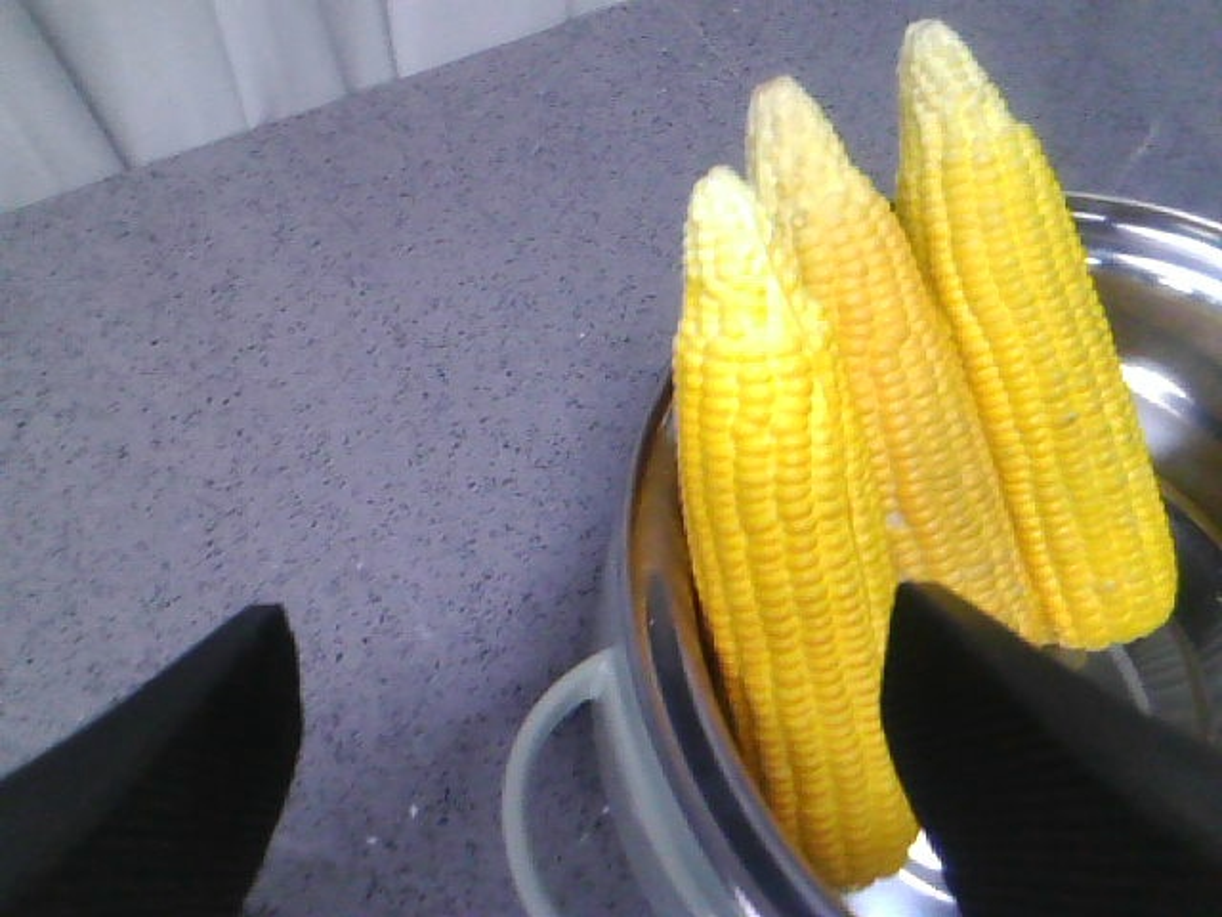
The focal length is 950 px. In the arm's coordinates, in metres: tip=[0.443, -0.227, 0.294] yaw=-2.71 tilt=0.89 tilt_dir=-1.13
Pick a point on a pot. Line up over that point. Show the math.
Pot: pixel (707, 849)
Going straight down, the gripper lands at: (576, 849)
Error right in the image ≈ 0.026 m
Error up in the image ≈ -0.013 m
Image right, in the arm's axes = (cos(yaw), sin(yaw)) = (cos(-2.71), sin(-2.71)) = (-0.908, -0.418)
Image up, in the arm's axes = (-sin(yaw), cos(yaw)) = (0.418, -0.908)
Move = error right × image right + error up × image up = 0.026 × (-0.908, -0.418) + (-0.013) × (0.418, -0.908) = (-0.029, 0.001) m
Target = tip + move = (0.443, -0.227) + (-0.029, 0.001) = (0.414, -0.226) m
Distance to move = √((-0.029)² + 0.001²) = 0.029 m
Lined up already (within 0.02 m)? 0.029 ≥ 0.02, so no
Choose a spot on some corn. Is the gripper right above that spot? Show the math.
Corn: pixel (986, 220)
Going straight down, the gripper lands at: (576, 849)
Error right in the image ≈ 0.103 m
Error up in the image ≈ 0.133 m
Image right, in the arm's axes = (cos(yaw), sin(yaw)) = (cos(-2.71), sin(-2.71)) = (-0.908, -0.418)
Image up, in the arm's axes = (-sin(yaw), cos(yaw)) = (0.418, -0.908)
Move = error right × image right + error up × image up = 0.103 × (-0.908, -0.418) + 0.133 × (0.418, -0.908) = (-0.038, -0.164) m
Target = tip + move = (0.443, -0.227) + (-0.038, -0.164) = (0.405, -0.391) m
Distance to move = √((-0.038)² + (-0.164)²) = 0.168 m
Lined up (within 0.02 m)? 0.168 ≥ 0.02, so no
